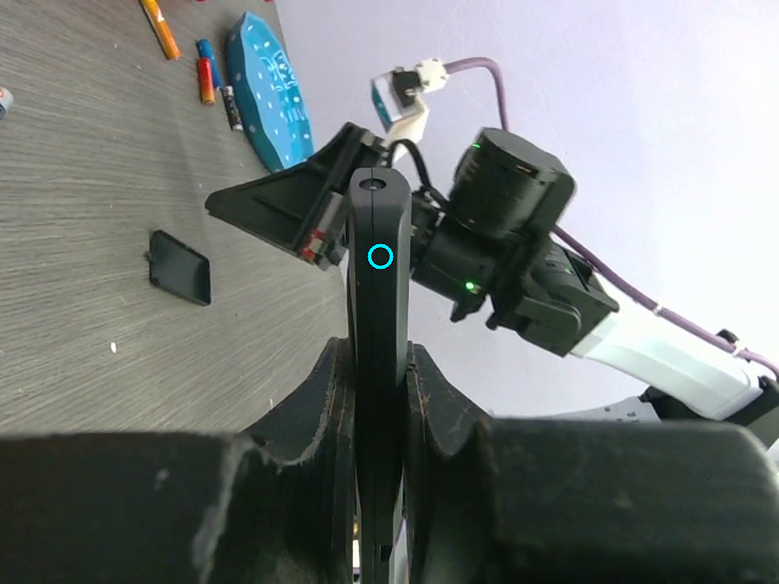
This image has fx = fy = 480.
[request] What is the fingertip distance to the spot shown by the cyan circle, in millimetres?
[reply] Around 61 mm, I'd say.
